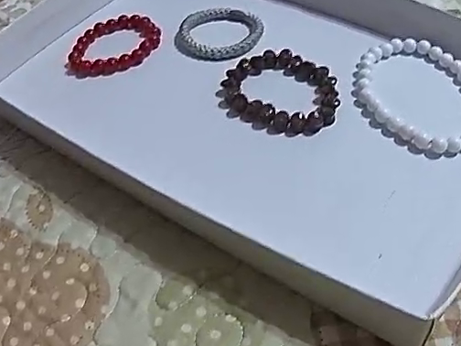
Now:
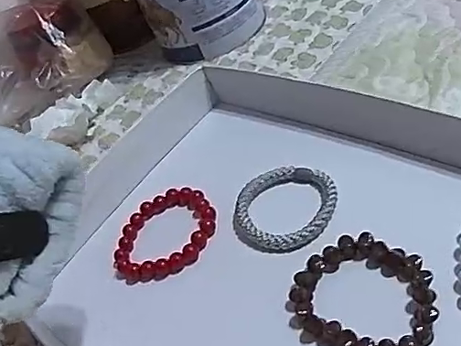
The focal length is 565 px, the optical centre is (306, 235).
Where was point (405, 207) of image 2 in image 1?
[317, 42]
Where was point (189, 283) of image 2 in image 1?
[133, 77]
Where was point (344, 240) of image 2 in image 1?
[268, 53]
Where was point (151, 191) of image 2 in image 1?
[104, 16]
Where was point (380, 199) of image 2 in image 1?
[297, 36]
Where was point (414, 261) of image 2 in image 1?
[323, 70]
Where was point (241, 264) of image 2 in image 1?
[180, 66]
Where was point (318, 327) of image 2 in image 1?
[243, 104]
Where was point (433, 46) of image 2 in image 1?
out of view
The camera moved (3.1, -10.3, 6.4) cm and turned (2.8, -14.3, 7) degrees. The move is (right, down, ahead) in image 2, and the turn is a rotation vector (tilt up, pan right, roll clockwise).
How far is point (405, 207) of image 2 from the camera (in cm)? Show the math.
In image 1: (317, 42)
Lens distortion: too large to triangulate
Estimated depth ≈ 29.8 cm
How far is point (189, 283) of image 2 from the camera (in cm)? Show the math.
In image 1: (133, 77)
Lens distortion: too large to triangulate
Estimated depth ≈ 30.6 cm
